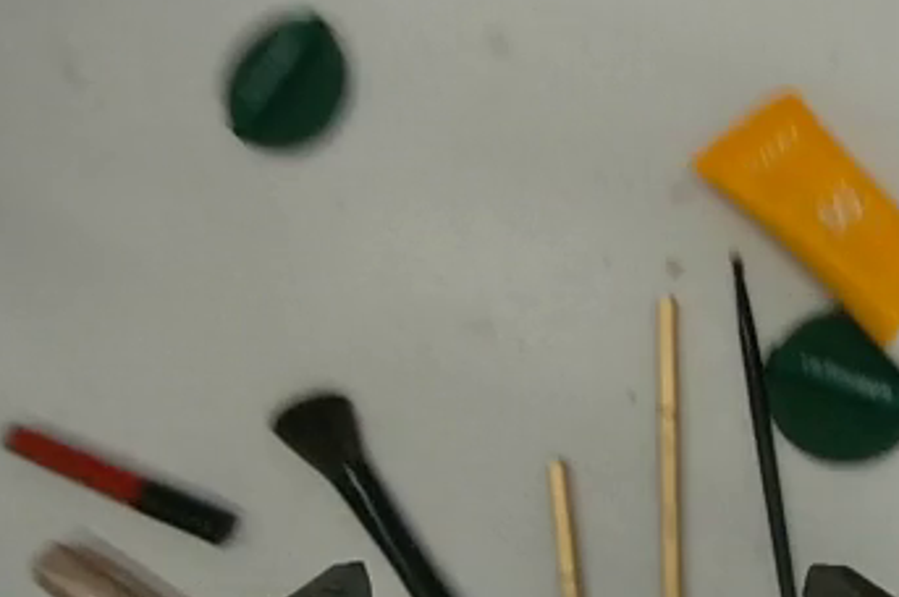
- Would turning the camera left swing it away from or toward the dark green compact?
(A) away from
(B) toward
- (A) away from
- If the dark green compact were moved to the opposite side of the gripper, would it then be to the right of the gripper from the camera's view?
(A) no
(B) yes
- (A) no
